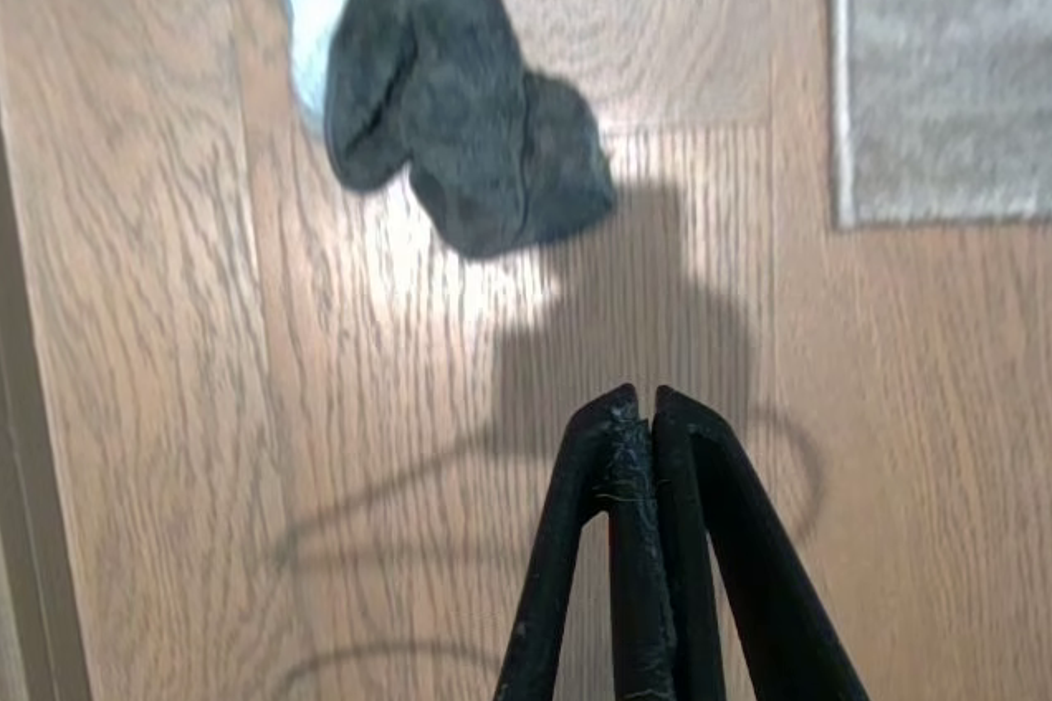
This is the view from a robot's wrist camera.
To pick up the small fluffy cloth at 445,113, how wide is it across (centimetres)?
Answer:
13.8 cm
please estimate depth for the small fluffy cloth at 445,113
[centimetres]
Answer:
44.3 cm
